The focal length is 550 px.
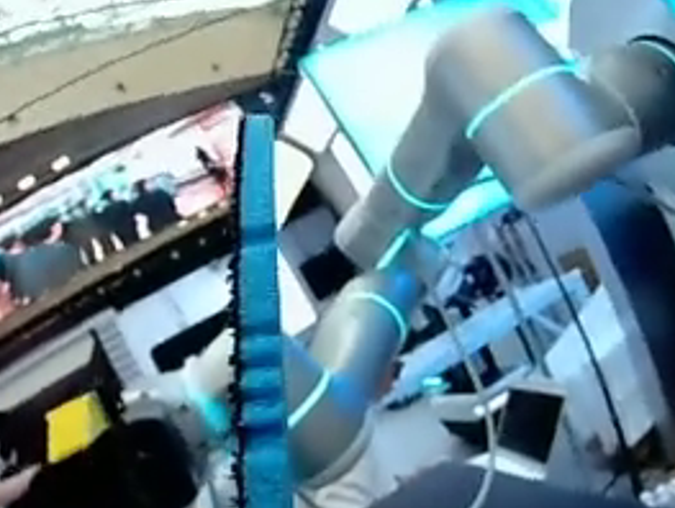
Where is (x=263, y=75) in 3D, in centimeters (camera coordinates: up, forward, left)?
(232.6, 668.6, 88.0)

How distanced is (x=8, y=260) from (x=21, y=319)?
0.807 m

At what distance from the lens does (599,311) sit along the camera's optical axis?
216.7 cm

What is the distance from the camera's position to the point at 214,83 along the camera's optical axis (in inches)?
247.35

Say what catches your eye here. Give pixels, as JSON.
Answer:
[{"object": "insole", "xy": [265, 440]}]

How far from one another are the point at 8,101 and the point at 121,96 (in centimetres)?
126.1

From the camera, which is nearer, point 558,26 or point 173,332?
point 558,26

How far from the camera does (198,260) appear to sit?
699.6cm

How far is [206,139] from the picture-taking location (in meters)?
6.850

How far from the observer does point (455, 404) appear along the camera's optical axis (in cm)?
326.4

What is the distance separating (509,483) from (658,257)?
1.381 metres

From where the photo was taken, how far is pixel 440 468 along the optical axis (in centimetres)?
103.0

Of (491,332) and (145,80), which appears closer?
(491,332)

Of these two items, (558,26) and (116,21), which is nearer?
(558,26)

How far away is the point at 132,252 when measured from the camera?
650.4 cm

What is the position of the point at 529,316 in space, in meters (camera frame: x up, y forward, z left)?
(-0.270, 2.560, -0.950)

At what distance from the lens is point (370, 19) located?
3.640 m

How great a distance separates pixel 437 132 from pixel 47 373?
7.163 m
